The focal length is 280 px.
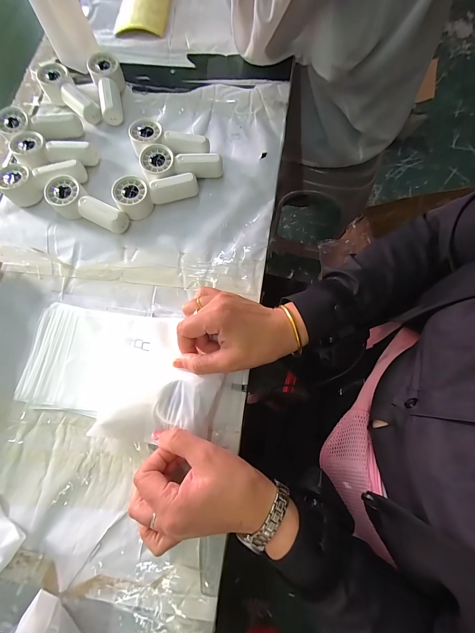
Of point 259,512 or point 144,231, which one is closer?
point 259,512

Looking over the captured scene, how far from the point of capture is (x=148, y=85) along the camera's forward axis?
1.512ft

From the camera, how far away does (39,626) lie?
247mm

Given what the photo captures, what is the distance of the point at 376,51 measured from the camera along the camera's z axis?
445 millimetres

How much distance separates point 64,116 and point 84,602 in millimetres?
596

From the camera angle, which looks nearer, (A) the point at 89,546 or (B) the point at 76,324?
(A) the point at 89,546

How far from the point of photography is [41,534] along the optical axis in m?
0.291

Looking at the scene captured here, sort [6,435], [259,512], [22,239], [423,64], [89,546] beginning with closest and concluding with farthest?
[259,512], [89,546], [6,435], [22,239], [423,64]

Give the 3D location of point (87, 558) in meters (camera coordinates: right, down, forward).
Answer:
(-0.151, 0.245, 0.282)

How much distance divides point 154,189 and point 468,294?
1.179ft

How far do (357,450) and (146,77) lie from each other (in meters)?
0.645

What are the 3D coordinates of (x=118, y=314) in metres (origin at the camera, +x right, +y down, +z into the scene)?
(-0.149, -0.003, 0.350)

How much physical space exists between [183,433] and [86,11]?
0.777 m

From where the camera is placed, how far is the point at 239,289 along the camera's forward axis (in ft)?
1.186

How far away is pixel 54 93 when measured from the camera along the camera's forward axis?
43.6 centimetres

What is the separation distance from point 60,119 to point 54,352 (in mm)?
341

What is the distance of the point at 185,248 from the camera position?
0.374m

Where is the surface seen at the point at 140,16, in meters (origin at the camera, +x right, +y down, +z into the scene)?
(-0.167, -0.514, 0.479)

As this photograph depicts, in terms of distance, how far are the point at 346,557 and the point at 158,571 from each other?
0.600 ft

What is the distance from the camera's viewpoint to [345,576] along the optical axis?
240mm

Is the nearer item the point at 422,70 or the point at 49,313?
the point at 49,313

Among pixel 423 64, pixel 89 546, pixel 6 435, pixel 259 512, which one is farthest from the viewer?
pixel 423 64

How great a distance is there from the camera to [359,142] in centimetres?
59.5
